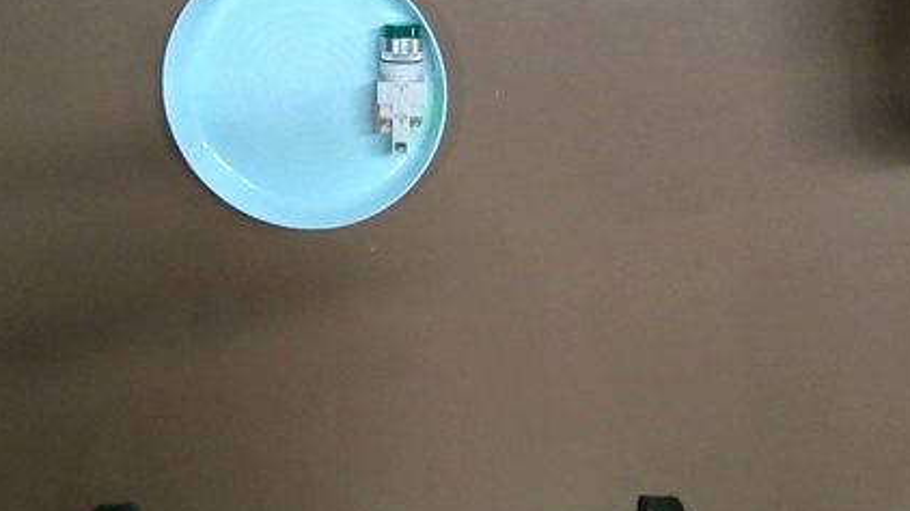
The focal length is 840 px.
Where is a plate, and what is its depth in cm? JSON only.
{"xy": [270, 70], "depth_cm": 55.3}
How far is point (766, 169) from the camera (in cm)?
58.0
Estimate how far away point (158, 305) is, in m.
0.610
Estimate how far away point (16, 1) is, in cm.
53.8
